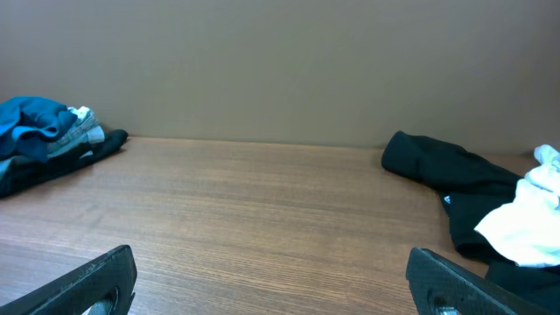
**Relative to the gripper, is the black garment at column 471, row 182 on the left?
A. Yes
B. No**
B.

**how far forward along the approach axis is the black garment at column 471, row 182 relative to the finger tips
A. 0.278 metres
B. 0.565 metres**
A.

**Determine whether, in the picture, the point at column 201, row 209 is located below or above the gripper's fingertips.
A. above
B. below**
A.

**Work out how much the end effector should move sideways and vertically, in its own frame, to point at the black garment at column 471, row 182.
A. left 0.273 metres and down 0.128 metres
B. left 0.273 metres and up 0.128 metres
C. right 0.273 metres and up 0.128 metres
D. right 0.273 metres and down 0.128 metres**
D.

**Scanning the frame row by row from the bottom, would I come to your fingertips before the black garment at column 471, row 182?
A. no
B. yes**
B.

